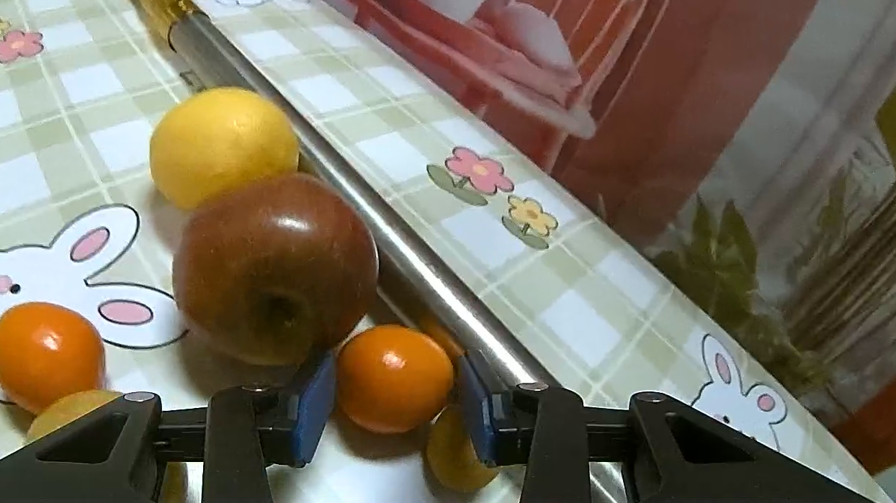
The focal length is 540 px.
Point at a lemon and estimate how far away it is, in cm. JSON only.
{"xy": [223, 146], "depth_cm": 18.4}
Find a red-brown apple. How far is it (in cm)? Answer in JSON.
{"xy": [276, 267], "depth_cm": 14.9}
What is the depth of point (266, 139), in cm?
18.9
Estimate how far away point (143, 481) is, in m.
0.068
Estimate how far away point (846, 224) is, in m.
0.344
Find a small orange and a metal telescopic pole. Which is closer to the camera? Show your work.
Small orange: at (392, 387), depth ≈ 16.2 cm
Metal telescopic pole: at (401, 244), depth ≈ 20.4 cm
Comparison: 16.2 < 20.4
Answer: small orange
